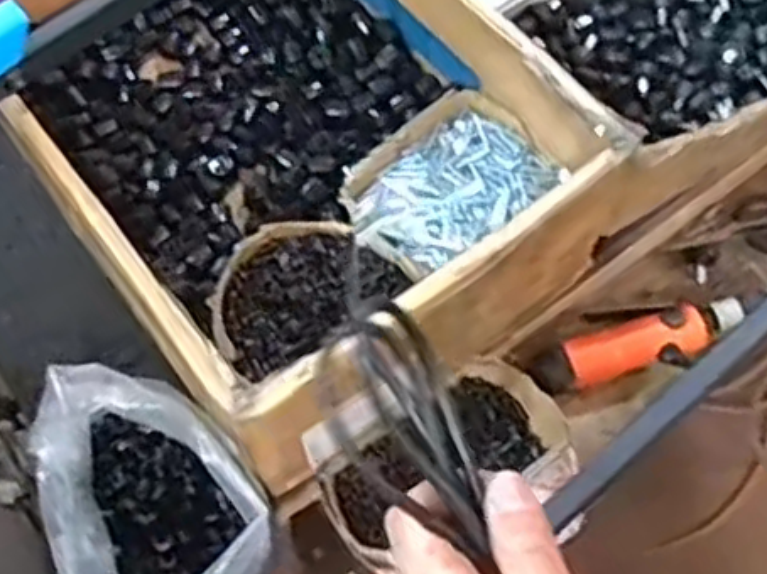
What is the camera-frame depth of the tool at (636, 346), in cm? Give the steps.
Edge pixels: (527, 372), (746, 310)
Real size across the view ≈ 18.8 cm
Size in the image = √((746 - 527)² + (372 - 310)²) = 228 px
Focal length ≈ 1020 px
Distance from the camera = focal length × real size / size in the image = 1020 × 18.8 / 228 = 84.1 cm
